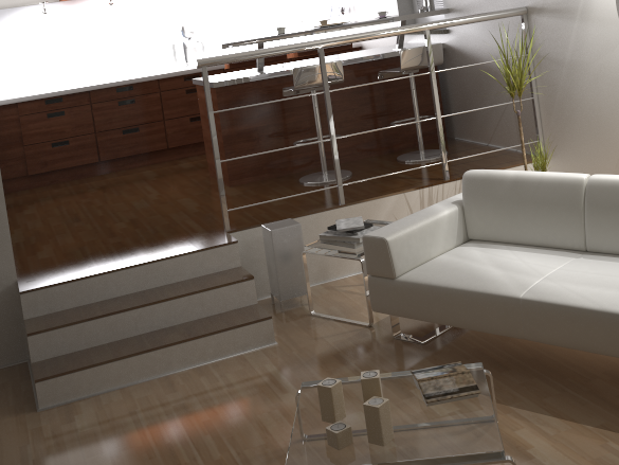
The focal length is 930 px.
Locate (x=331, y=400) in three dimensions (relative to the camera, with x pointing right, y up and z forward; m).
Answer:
(0.08, -0.59, 3.56)

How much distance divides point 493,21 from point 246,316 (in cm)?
293

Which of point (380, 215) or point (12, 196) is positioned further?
point (12, 196)

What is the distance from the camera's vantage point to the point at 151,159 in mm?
8481

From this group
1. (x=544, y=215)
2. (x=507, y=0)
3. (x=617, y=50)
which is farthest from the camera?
(x=507, y=0)

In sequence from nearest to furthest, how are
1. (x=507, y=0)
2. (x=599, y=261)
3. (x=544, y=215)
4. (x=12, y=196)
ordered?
(x=599, y=261), (x=544, y=215), (x=507, y=0), (x=12, y=196)

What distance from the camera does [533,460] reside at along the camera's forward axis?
12.0 feet

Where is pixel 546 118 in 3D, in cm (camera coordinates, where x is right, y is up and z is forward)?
(161, 76, 627)

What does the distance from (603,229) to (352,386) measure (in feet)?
4.82

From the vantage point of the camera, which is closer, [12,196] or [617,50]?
[617,50]

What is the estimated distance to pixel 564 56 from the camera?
19.3ft

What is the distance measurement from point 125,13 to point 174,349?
4.73 meters

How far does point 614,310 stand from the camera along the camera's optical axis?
3.85 meters

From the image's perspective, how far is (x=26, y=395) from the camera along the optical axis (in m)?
4.97

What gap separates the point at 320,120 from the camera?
669 cm

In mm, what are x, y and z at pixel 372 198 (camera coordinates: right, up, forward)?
(405, 215, 5998)

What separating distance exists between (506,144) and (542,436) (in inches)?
134

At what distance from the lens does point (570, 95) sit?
234 inches

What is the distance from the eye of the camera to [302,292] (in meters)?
5.60

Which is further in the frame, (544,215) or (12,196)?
(12,196)

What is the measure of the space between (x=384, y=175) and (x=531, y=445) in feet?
8.45

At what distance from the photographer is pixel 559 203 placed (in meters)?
4.60

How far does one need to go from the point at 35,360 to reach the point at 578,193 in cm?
283
